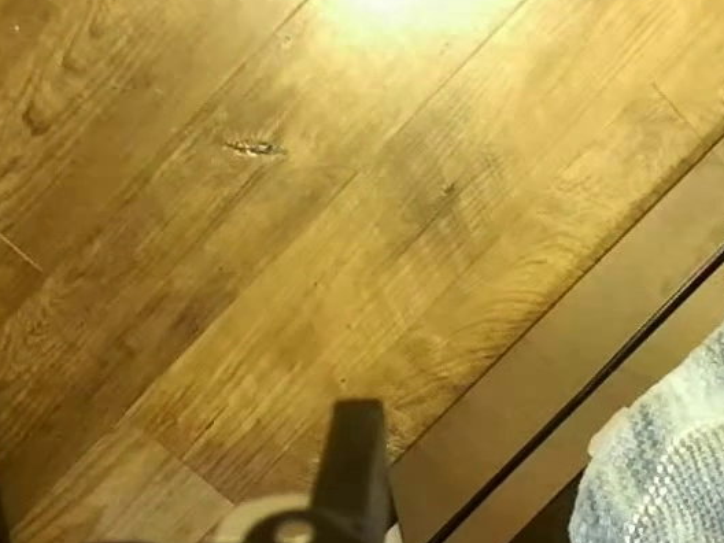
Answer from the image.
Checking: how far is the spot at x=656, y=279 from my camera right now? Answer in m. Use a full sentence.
Relative to the camera, the spot at x=656, y=279 sits at a depth of 0.880 m.
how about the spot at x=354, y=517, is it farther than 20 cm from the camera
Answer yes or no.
no
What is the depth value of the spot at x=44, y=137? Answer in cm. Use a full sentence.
From where the picture was taken, the spot at x=44, y=137 is about 100.6 cm away.
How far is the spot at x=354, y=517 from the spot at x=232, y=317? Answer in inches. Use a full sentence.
The distance separating the spot at x=354, y=517 and the spot at x=232, y=317 is roughly 36.4 in.
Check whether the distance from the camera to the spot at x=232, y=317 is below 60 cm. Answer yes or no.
no
